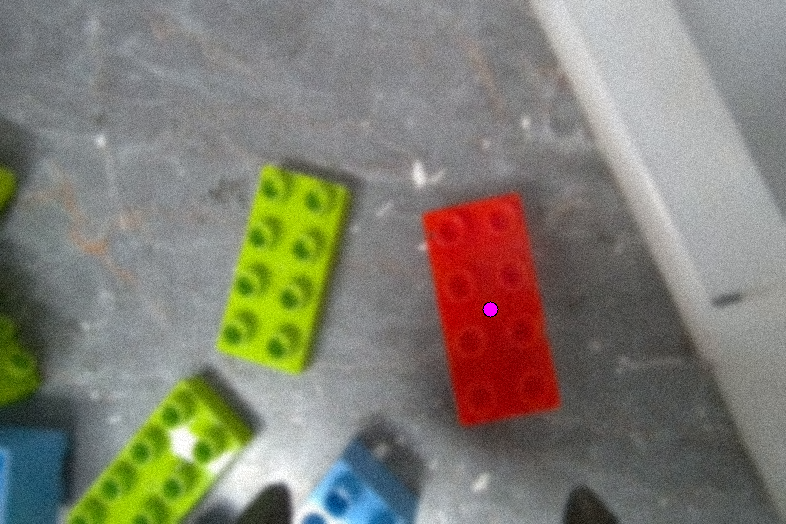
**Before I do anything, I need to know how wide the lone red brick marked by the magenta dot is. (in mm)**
About 31 millimeters.

